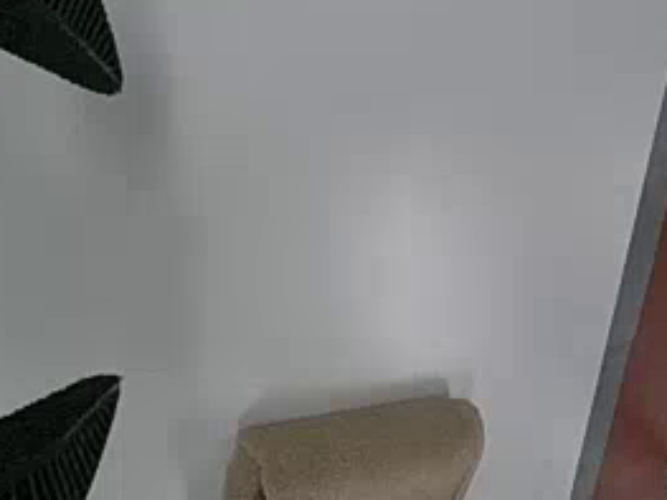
### What's the distance from my viewpoint to the surface at (130, 356)?
0.265 m

### distance from camera to the surface at (645, 333)?
2.228 m

### I'm wondering how far the surface at (282, 366) is from the surface at (280, 318).
0.032 m

### Can you tell how far the surface at (239, 16) is from the camera?
0.229 m

